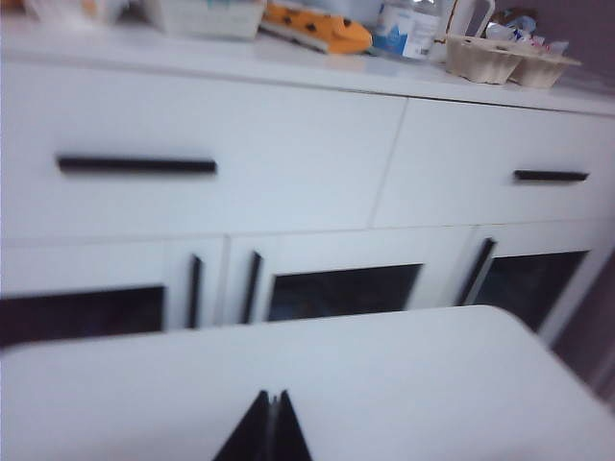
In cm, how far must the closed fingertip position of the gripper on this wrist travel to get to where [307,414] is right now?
41.6

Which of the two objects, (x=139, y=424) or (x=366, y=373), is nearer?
(x=139, y=424)

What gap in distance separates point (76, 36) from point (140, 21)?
4.97 inches

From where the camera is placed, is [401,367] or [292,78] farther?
[401,367]

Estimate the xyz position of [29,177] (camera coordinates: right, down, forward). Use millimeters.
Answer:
(-275, -52, 421)

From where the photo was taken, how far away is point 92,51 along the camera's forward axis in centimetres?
38.3

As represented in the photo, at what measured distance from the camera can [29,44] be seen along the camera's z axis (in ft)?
1.196

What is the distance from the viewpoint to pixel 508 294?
2.923 feet

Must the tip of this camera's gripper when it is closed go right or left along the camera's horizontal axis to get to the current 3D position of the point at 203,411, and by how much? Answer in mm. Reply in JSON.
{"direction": "left", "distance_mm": 108}

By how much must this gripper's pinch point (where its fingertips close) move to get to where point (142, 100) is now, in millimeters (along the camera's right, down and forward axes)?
(-157, -164, 325)

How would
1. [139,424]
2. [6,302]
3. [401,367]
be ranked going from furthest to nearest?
[401,367] > [6,302] > [139,424]

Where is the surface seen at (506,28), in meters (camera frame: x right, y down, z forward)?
(0.345, -0.368, 0.792)

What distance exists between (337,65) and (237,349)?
1.178 ft

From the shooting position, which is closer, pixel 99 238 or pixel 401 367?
pixel 99 238

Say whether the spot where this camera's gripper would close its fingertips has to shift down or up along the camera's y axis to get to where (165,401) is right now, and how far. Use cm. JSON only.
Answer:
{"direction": "down", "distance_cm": 14.0}

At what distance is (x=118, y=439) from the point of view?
41.3 centimetres

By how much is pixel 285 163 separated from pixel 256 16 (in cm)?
17.3

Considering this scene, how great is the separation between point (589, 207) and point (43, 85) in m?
0.840

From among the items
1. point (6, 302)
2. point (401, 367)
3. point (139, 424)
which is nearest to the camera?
point (139, 424)

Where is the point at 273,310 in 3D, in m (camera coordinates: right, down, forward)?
(-0.063, 0.117, 0.644)

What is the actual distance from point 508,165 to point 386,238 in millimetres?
213

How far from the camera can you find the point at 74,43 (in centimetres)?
37.6

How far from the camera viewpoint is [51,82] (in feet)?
1.264

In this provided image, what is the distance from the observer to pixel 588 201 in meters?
0.778

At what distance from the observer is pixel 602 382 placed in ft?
3.079

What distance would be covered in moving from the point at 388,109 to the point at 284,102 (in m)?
0.132

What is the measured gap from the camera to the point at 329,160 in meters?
0.533
